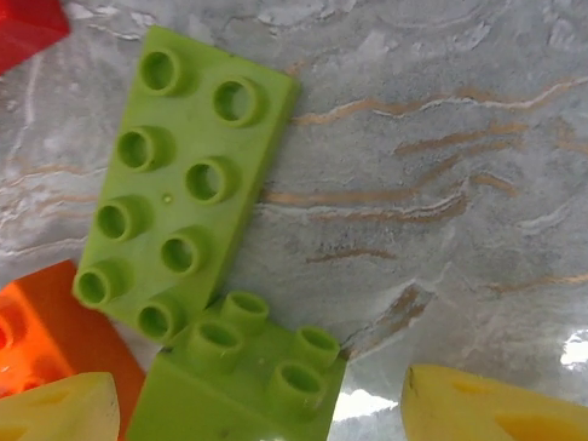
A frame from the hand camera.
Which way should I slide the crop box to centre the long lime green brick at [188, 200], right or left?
Left.

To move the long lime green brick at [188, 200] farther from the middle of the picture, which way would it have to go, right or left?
Left.

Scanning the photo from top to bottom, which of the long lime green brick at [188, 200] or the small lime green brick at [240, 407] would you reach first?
The long lime green brick.

